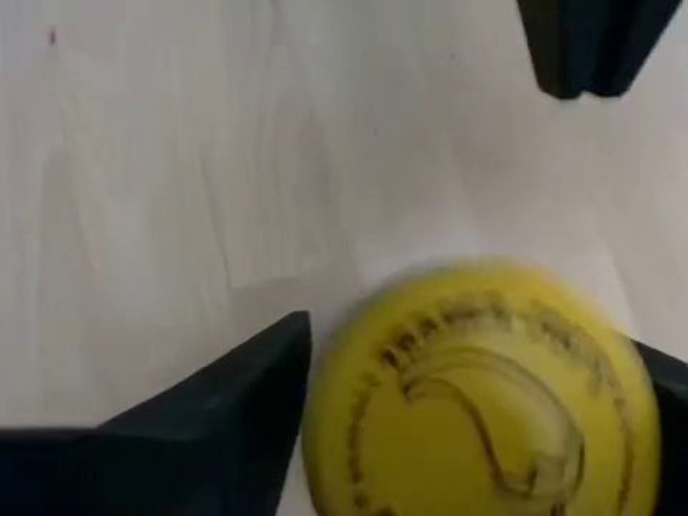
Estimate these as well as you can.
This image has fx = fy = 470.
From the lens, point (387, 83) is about 0.182 m away.
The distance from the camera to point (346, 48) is 0.184 m.
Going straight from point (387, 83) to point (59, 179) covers 0.128 m.
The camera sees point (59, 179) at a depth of 0.176 m.
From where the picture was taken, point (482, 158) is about 0.177 m away.
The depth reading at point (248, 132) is 0.179 m.
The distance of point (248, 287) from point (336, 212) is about 0.042 m.
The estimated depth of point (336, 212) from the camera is 0.174 m.
